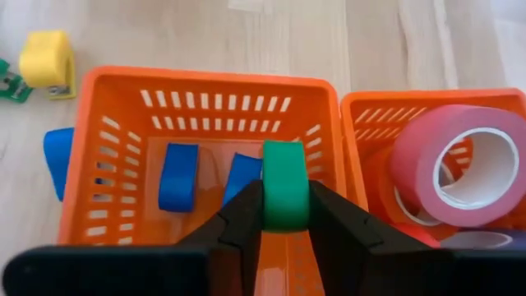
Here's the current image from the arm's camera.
Query: In this image, is the small green stapler narrower than 30 millimetres?
a) No
b) Yes
Result: b
Query: If you measured the small green stapler with a tape, what would you get along its longest side?
a) 37 millimetres
b) 153 millimetres
c) 75 millimetres
Result: a
Query: If I'm looking through this camera, how far away is the small green stapler?
a) 100 millimetres
b) 56 millimetres
Result: a
